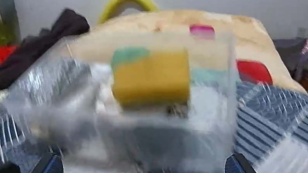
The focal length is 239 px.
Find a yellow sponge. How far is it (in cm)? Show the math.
Position in the image: (151, 81)
Edge pixels: (113, 79), (190, 79)
Span in the image = 190 - 113 = 77 px
True span ≈ 6.6 cm
Distance from the camera = focal length · true span / span in the image = 239 · 6.6 / 77 = 20.5 cm
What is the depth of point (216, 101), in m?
0.289
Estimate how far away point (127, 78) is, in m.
0.203
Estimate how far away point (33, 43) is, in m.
0.898
